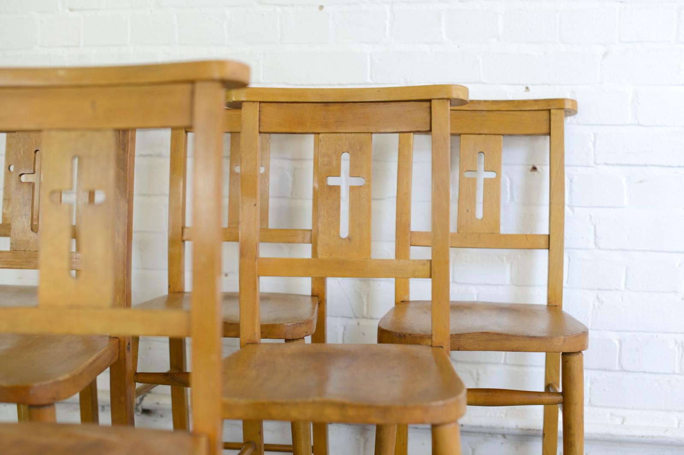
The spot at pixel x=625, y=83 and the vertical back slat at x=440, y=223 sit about 0.6 metres from each other.
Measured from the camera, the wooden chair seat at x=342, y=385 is 1.1 metres away.
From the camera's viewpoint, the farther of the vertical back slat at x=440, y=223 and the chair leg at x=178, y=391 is the chair leg.
